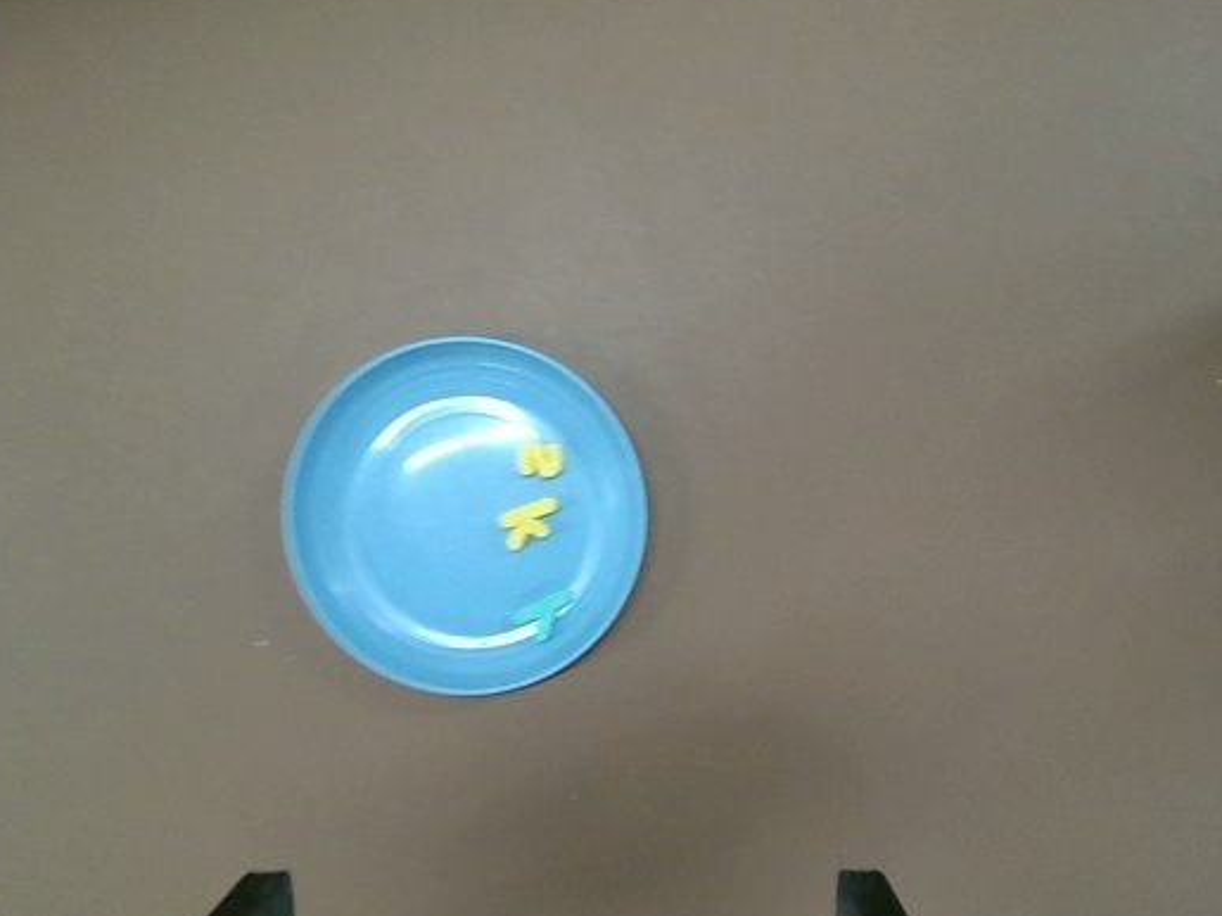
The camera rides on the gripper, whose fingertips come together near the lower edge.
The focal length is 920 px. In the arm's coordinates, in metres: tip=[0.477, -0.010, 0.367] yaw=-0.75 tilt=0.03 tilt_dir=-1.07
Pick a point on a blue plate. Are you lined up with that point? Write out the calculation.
Blue plate: pixel (463, 499)
Spot straight below the gripper: (593, 594)
Error right in the picture ≈ -0.072 m
Error up in the picture ≈ 0.054 m
Picture right, in the arm's axes = (cos(yaw), sin(yaw)) = (cos(-0.75), sin(-0.75)) = (0.732, -0.682)
Picture up, in the arm's axes = (-sin(yaw), cos(yaw)) = (0.682, 0.732)
Move = error right × picture right + error up × picture up = -0.072 × (0.732, -0.682) + 0.054 × (0.682, 0.732) = (-0.016, 0.089) m
Goal = tip + move = (0.477, -0.010) + (-0.016, 0.089) = (0.461, 0.079) m
Distance to move = √((-0.016)² + 0.089²) = 0.090 m
Lined up (within 0.02 m)? 0.090 ≥ 0.02, so no
